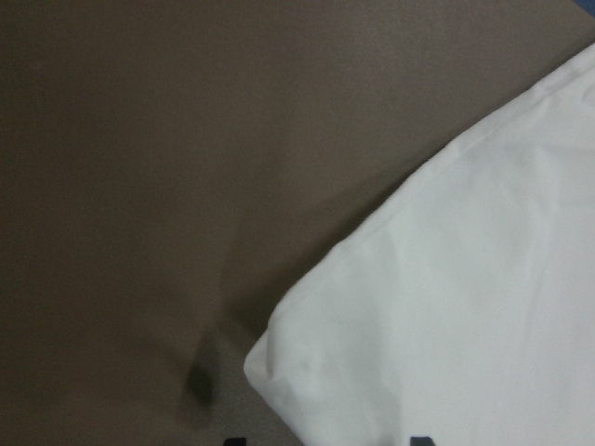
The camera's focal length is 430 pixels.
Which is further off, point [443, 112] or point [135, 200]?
point [443, 112]
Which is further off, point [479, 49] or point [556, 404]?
point [556, 404]
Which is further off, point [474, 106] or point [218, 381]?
point [474, 106]
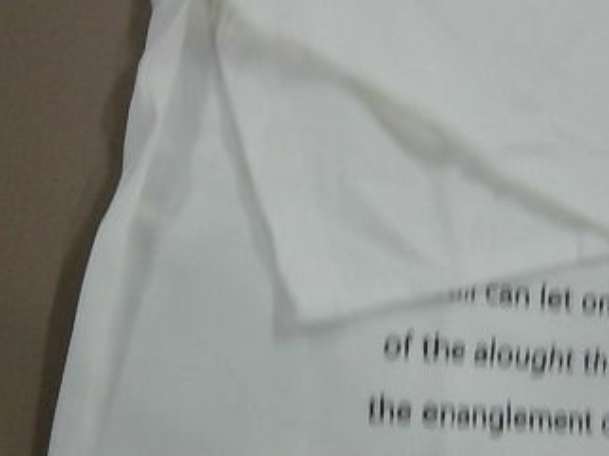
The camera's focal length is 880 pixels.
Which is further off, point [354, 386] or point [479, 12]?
point [479, 12]
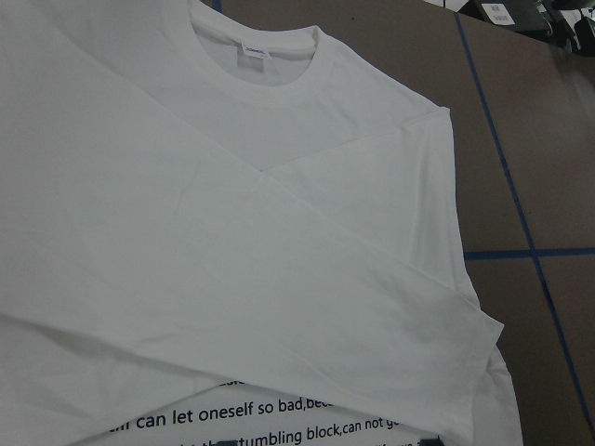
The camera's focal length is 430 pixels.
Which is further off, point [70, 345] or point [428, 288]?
point [428, 288]
